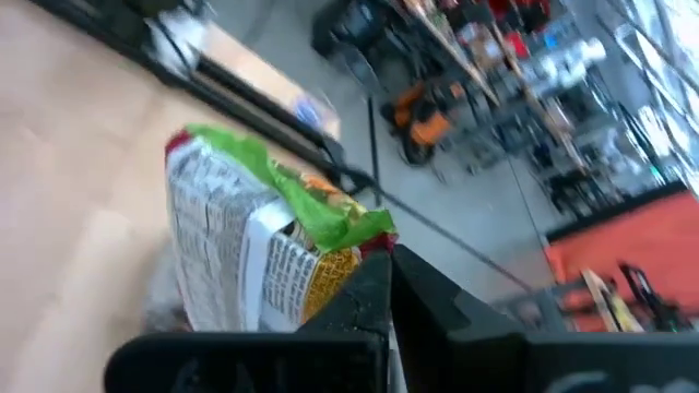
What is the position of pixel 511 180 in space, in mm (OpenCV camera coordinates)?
(2340, -263, 5104)

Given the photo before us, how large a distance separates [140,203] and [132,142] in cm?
7.7

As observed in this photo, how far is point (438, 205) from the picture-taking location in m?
2.982

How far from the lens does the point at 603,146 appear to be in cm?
441.5

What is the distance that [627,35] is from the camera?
390.7cm

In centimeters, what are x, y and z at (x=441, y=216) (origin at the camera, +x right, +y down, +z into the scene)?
(75.4, 14.8, 291.6)

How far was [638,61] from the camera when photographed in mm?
3955

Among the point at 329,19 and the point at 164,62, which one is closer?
the point at 164,62

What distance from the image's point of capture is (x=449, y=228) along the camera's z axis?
2.918 meters

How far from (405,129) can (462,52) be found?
785 mm

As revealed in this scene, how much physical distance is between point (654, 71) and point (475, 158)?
2.198 m

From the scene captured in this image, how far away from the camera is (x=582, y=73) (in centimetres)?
300.7

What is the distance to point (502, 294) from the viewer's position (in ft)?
10.255

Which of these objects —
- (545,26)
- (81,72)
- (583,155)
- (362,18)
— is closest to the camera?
(81,72)

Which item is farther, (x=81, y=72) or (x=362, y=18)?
(x=362, y=18)

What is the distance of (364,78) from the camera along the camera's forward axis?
2880 mm

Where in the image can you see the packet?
(241, 246)

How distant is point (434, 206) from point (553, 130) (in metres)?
1.484
